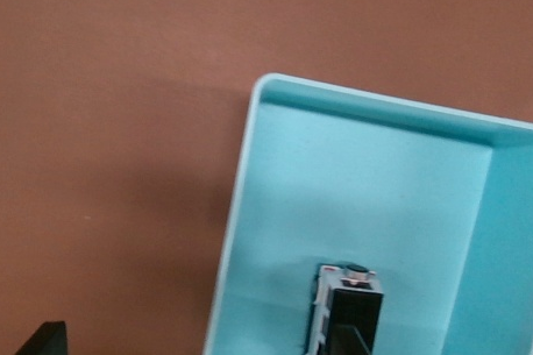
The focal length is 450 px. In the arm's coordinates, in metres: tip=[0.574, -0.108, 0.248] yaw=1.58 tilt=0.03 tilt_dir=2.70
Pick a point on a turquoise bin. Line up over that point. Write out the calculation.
Turquoise bin: pixel (454, 203)
Where the gripper would land: (215, 213)
Gap right in the picture ≈ 0.221 m
Gap up in the picture ≈ 0.007 m
Picture right, in the arm's axes = (cos(yaw), sin(yaw)) = (cos(1.58), sin(1.58)) = (-0.009, 1.000)
Picture up, in the arm's axes = (-sin(yaw), cos(yaw)) = (-1.000, -0.009)
Move = gap right × picture right + gap up × picture up = 0.221 × (-0.009, 1.000) + 0.007 × (-1.000, -0.009) = (-0.009, 0.221) m
New position = tip + move = (0.574, -0.108) + (-0.009, 0.221) = (0.565, 0.113) m
Distance to move = √((-0.009)² + 0.221²) = 0.221 m
Lined up to begin with (within 0.02 m)? 0.221 ≥ 0.02, so no
